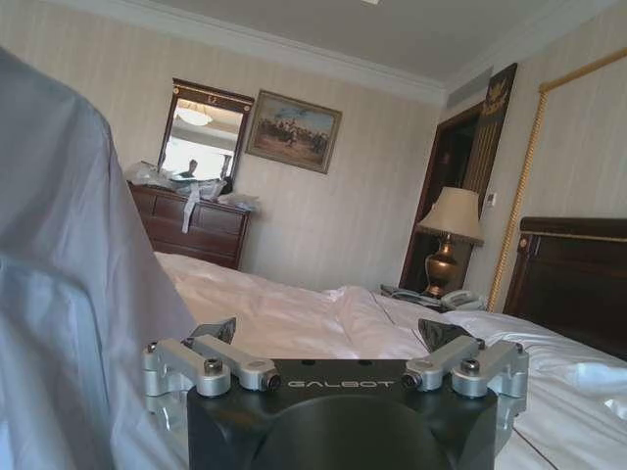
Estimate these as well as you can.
**Let me check the distance from point 207,313 to point 393,25. I need it in feet. Round it. Digits only.**
9

**Is point 304,184 out past 20 feet from the camera?**
No.

**depth of point 445,196
I need it in feet. Round it. Digits only.**
8

**Say how much deeper point 423,31 sits than point 520,127. I need it in feet. Round it. Digits only.**
2

**How much distance separates the camera from point 207,313? I need it in feet. Round it. Digits only.**
3

**the depth at point 615,369? I need it in feet. Round it. Digits only.**
4

**Is point 393,25 more distant from the camera than 20 feet?**
No.

**Estimate the distance that separates point 615,369 and point 304,184. I need it in feet. Round it. Digits only.**
10

